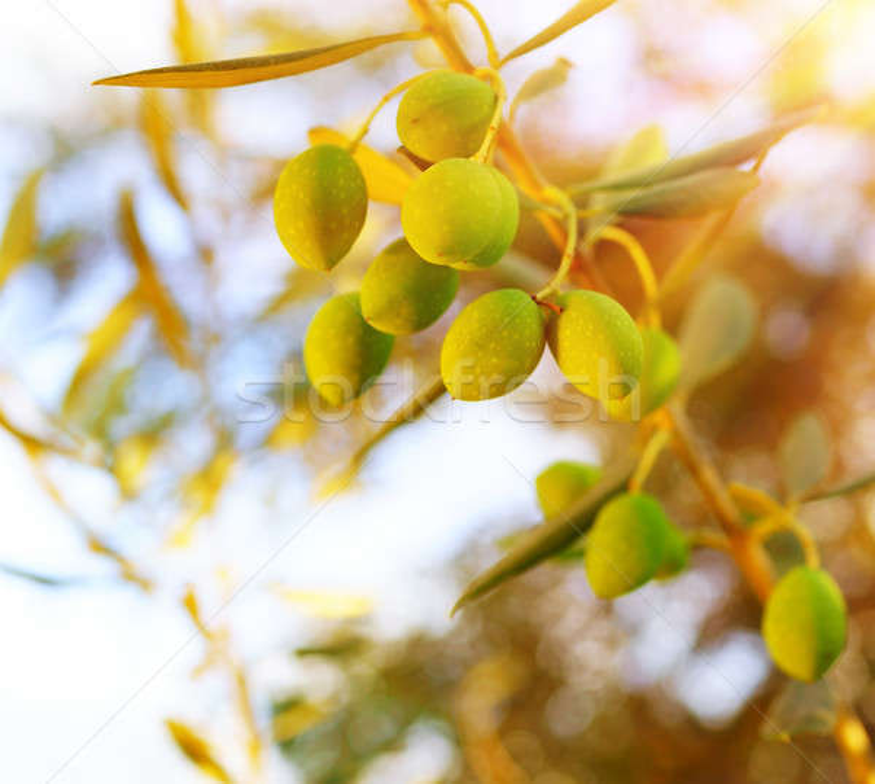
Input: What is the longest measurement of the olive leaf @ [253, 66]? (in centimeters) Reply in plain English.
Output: Physically, the olive leaf @ [253, 66] is about 5.2 centimetres in length.
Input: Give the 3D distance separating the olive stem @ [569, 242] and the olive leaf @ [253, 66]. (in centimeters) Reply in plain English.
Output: The olive stem @ [569, 242] and the olive leaf @ [253, 66] sit about 6.1 centimetres from each other.
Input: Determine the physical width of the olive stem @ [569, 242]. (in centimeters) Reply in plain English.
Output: For the olive stem @ [569, 242], the width is 0.2 centimetres.
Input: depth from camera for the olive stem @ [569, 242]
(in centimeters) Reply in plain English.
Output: Seen from the camera, the olive stem @ [569, 242] lies at a depth of 21.7 centimetres.
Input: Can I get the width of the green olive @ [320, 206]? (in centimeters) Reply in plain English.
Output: The true width of the green olive @ [320, 206] is 1.5 centimetres.
